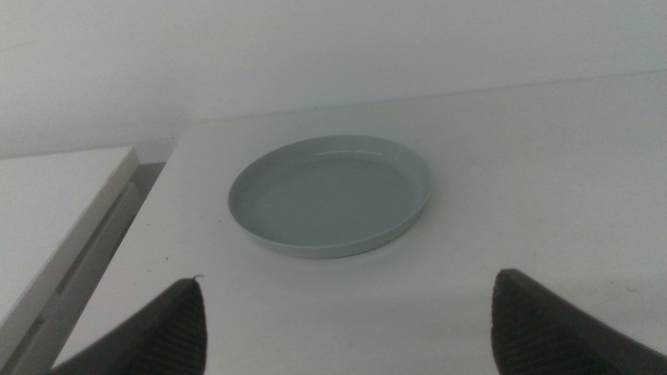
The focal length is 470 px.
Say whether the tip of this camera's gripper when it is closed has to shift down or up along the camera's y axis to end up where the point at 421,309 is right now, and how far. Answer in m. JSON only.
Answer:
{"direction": "down", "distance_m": 0.050}

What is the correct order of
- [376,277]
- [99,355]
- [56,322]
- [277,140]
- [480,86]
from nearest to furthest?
[99,355]
[376,277]
[56,322]
[277,140]
[480,86]

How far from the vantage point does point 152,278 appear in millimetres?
372

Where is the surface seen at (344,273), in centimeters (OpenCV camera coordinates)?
(0.9, 6.4, 35.2)

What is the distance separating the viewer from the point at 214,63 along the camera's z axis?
22.67 inches

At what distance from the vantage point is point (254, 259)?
0.377 metres

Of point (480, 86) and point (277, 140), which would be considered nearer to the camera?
point (277, 140)

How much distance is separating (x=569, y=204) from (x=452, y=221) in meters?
0.096

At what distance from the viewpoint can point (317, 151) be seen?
49.8 centimetres

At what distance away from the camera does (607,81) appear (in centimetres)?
57.7

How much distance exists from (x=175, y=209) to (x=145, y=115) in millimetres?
220

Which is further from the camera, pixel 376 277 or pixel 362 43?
pixel 362 43

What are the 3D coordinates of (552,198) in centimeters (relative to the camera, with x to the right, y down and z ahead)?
(18.5, 0.9, 39.9)

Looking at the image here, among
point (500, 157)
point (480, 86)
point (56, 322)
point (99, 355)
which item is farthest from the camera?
point (480, 86)

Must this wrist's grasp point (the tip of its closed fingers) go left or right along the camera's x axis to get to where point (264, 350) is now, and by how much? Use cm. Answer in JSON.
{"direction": "left", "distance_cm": 4.8}

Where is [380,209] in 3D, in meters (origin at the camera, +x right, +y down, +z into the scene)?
(0.042, 0.019, 0.411)

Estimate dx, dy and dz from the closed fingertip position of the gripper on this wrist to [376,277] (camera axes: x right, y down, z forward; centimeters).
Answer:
(2.8, 3.5, 22.6)

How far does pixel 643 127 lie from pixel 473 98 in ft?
0.597

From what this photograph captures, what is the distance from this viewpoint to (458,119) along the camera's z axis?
0.540 m

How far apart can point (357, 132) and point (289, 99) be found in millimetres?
116

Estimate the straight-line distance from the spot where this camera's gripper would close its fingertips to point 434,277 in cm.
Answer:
23.2

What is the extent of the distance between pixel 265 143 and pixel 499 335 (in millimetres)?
457

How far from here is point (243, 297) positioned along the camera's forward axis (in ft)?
1.127

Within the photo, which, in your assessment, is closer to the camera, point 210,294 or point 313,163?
point 210,294

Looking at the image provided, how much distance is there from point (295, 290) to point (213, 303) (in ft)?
0.197

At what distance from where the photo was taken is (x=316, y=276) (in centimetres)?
35.4

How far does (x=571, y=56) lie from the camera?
580 mm
